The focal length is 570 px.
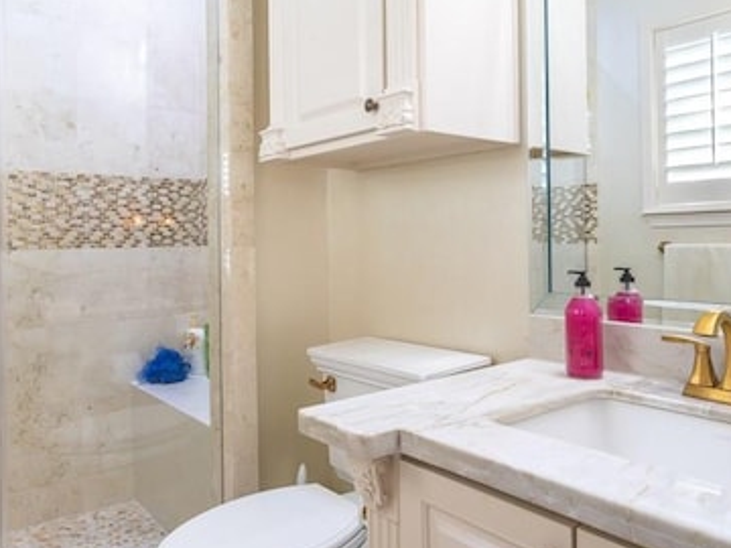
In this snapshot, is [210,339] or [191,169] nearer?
[210,339]

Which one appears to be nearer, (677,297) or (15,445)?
(677,297)

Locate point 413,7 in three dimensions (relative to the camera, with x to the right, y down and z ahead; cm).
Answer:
(10, -55, 114)

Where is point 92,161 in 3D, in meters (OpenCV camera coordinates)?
(-1.00, -0.42, 2.07)

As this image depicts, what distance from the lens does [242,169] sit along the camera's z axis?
5.41 ft

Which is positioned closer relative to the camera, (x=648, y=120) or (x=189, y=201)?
(x=648, y=120)

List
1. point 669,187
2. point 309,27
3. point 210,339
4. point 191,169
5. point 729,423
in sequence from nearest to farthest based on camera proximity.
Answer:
point 729,423 < point 669,187 < point 309,27 < point 210,339 < point 191,169

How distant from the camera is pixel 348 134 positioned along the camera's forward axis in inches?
51.7

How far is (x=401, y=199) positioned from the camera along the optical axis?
1649 millimetres

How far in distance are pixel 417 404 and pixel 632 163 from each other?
68 cm

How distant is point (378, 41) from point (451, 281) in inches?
25.2

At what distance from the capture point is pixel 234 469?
1.67 m

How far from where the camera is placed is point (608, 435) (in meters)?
1.04

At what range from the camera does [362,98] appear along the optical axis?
1.26 m

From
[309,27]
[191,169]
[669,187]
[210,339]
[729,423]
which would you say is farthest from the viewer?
[191,169]

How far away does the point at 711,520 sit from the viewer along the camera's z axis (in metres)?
0.56

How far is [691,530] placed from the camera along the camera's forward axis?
0.55 metres

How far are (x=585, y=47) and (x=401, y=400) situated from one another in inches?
33.6

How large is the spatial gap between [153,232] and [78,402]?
26.1 inches

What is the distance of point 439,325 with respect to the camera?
155 cm

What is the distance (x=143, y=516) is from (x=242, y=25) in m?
1.74

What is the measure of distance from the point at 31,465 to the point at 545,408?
1825mm

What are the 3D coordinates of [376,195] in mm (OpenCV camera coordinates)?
(34, -244, 1733)
